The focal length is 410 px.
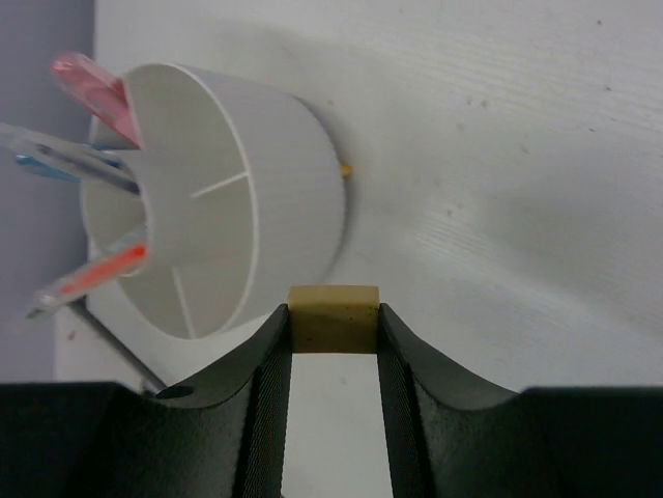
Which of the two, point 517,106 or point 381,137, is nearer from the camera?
point 517,106

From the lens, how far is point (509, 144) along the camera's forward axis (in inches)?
7.94

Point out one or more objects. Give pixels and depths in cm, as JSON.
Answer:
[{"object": "white holder", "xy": [300, 208], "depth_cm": 19.8}, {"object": "tan eraser", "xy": [333, 309], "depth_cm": 13.4}]

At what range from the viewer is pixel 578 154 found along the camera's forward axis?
0.610ft

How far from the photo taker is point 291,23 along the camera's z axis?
0.26 metres

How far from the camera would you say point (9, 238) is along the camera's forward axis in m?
0.45

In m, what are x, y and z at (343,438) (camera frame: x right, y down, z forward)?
(0.003, 0.136, 0.303)

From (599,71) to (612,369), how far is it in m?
0.14

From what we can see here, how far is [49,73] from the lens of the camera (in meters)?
0.41

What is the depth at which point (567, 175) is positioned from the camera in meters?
0.19

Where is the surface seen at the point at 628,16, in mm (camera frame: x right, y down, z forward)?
(120, -99, 167)

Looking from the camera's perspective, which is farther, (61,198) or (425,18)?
(61,198)

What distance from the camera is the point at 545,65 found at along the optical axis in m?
0.19

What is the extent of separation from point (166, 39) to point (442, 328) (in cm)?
30.8

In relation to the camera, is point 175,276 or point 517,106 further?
point 175,276

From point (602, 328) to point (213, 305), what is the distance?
0.20 meters

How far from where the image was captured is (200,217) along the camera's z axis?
0.640 feet

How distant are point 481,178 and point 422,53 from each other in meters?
0.07
